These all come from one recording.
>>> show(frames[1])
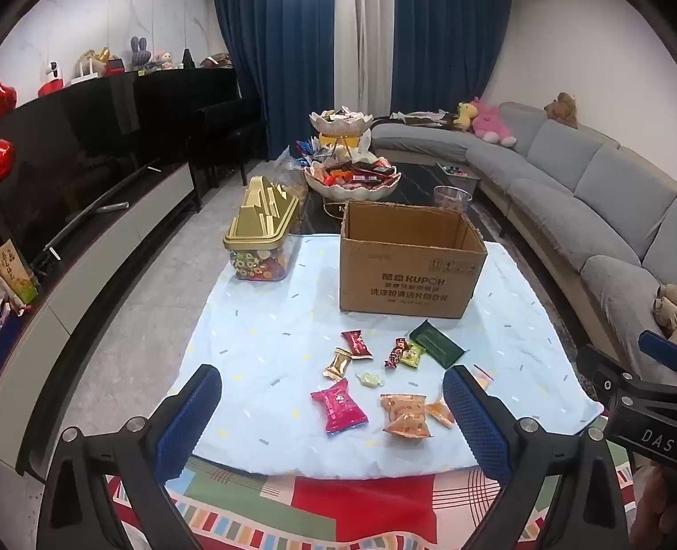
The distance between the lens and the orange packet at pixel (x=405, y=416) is 301mm.
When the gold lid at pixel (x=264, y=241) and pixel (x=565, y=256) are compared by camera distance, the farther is pixel (x=565, y=256).
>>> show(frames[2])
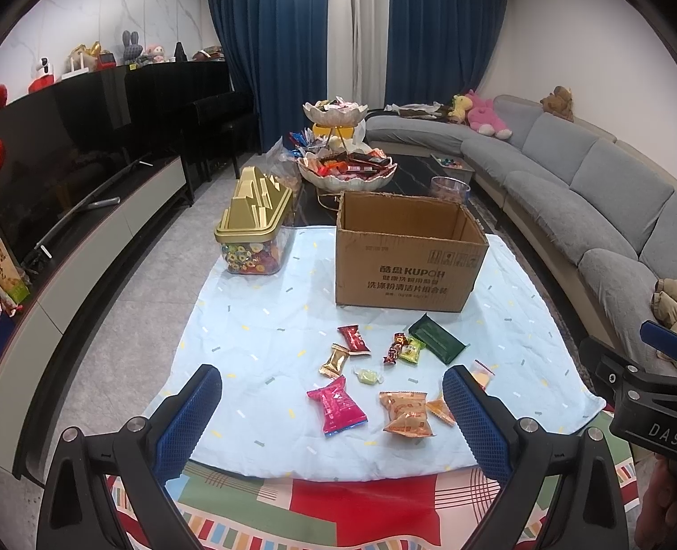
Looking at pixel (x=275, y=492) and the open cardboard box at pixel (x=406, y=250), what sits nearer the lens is pixel (x=275, y=492).
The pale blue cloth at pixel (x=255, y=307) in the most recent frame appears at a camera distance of 468mm.
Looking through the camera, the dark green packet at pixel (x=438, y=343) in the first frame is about 423mm away.
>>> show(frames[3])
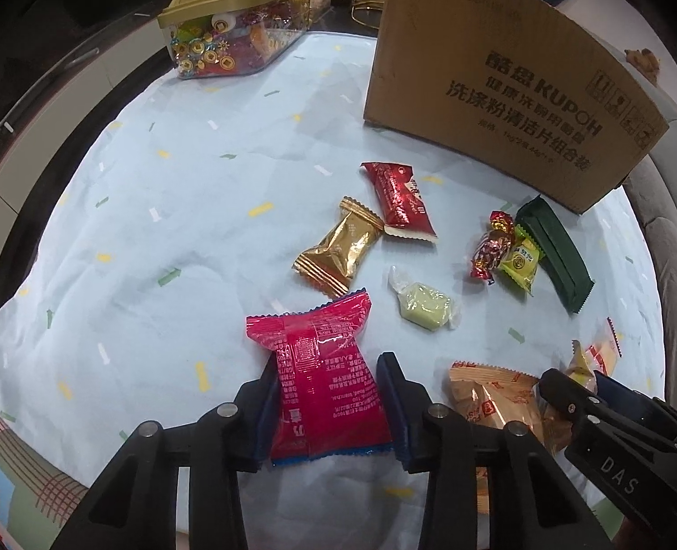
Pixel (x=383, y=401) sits 93mm from the camera.
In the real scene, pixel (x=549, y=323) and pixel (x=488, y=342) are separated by 59mm, point to point.
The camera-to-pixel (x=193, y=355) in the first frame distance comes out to 405mm.
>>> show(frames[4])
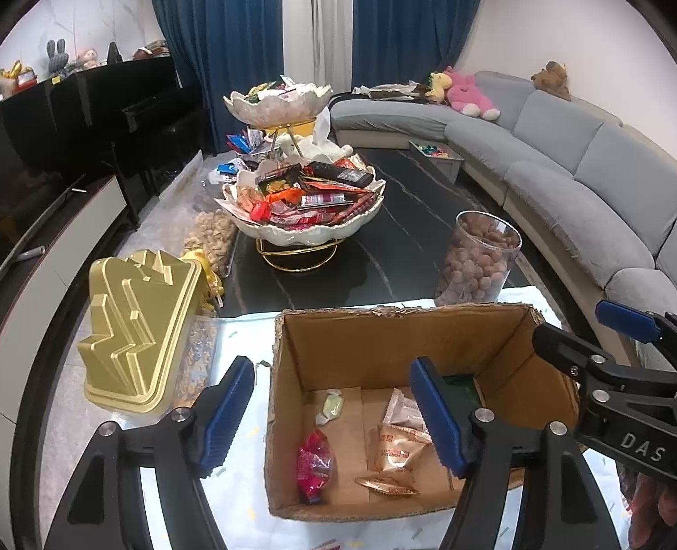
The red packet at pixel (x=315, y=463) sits 200mm from the camera.
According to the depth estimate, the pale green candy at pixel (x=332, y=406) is 274mm from the camera.
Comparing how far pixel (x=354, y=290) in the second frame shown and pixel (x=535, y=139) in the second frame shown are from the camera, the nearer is pixel (x=354, y=290) in the second frame shown.
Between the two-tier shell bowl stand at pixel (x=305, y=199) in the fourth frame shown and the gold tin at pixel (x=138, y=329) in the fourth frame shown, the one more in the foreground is the gold tin.
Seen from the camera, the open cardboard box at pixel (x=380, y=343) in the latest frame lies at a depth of 232mm.
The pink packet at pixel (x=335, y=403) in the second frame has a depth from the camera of 315mm.
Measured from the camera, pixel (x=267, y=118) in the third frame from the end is 2388mm away.
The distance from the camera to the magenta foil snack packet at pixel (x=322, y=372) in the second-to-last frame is 92mm.
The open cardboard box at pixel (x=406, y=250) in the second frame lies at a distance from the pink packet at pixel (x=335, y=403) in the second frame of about 231mm.
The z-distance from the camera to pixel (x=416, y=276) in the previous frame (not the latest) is 145mm.
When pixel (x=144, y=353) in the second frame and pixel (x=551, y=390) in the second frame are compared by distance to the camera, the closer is pixel (x=551, y=390) in the second frame.
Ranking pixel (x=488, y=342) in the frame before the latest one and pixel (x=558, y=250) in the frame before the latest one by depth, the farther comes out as pixel (x=558, y=250) in the frame before the latest one.
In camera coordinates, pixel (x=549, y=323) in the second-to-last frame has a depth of 143mm.
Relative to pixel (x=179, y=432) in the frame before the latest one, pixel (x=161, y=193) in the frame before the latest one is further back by 93mm.
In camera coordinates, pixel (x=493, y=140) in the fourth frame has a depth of 1196mm.
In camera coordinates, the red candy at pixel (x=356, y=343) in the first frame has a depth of 417mm.
